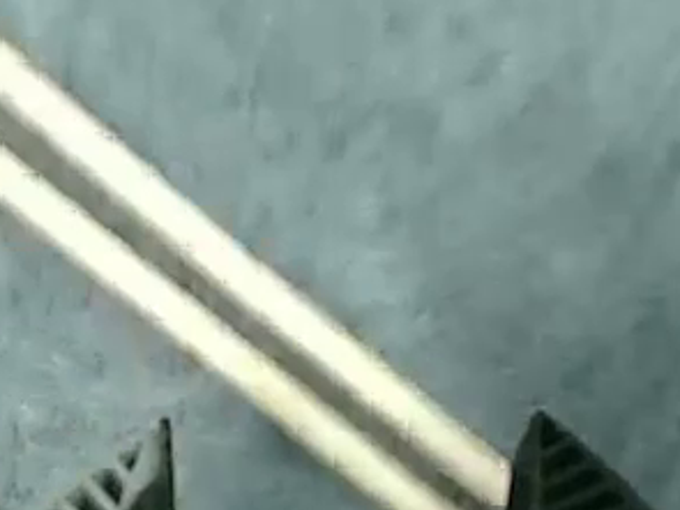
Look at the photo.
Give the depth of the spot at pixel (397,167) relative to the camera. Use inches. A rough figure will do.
About 7 in.
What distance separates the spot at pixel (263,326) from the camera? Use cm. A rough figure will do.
It's 17 cm away.
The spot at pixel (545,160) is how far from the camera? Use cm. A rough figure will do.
Estimated at 18 cm.
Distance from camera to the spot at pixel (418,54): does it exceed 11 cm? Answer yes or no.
Yes.
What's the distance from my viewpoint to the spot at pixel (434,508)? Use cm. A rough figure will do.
The spot at pixel (434,508) sits about 17 cm away.
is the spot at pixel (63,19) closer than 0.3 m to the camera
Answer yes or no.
Yes.
